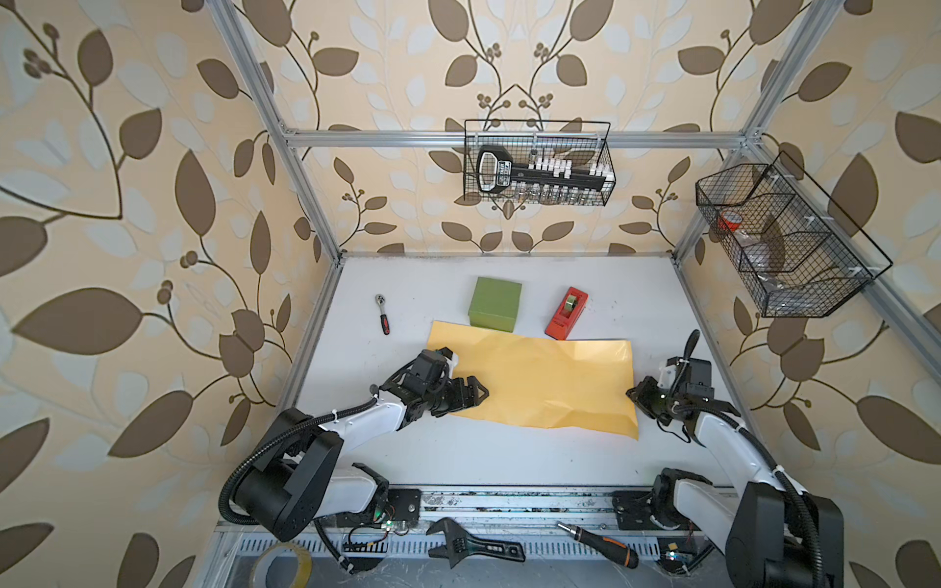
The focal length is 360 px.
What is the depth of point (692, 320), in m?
1.063
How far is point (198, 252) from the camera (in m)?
0.695
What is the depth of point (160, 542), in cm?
61.0
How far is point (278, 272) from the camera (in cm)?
93.1
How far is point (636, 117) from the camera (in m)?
0.898
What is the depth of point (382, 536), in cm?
73.1
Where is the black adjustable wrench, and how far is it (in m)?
(457, 544), 0.707 m
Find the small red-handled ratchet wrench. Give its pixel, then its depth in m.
(380, 300), 1.092 m
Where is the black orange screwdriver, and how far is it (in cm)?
(606, 547), 69.4 cm
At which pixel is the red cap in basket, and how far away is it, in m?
(732, 223), 0.820 m
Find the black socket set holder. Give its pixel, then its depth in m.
(497, 170), 0.852 m
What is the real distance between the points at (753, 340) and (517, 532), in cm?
75.7
